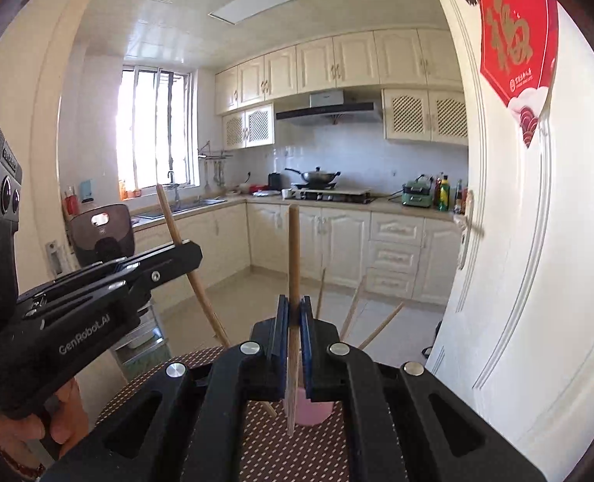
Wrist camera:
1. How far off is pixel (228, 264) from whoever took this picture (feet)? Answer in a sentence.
The distance from the camera to pixel (228, 264) is 6.8 feet.
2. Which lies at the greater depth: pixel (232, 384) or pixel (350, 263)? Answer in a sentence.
Of pixel (232, 384) and pixel (350, 263), the one farther from the camera is pixel (350, 263).
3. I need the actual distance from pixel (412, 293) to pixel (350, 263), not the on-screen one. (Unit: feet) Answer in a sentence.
The direct distance between pixel (412, 293) and pixel (350, 263) works out to 1.8 feet.
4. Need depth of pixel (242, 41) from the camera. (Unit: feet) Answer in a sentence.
The distance from the camera to pixel (242, 41) is 5.0 feet.
